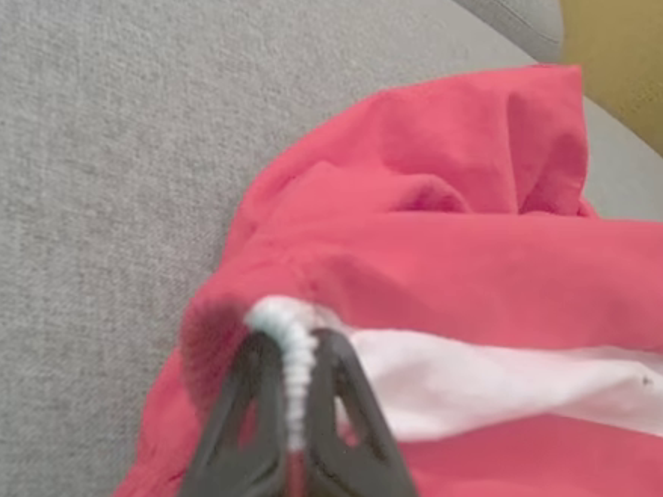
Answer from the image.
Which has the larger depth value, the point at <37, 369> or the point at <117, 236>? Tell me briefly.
Looks like the point at <117, 236>.
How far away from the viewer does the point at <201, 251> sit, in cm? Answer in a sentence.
It's about 17.5 cm away.
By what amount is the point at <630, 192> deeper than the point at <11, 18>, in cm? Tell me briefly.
28.2 cm, approximately.
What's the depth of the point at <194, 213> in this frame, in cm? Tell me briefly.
Around 17.8 cm.
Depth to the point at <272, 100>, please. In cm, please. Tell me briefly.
Looks like 22.4 cm.
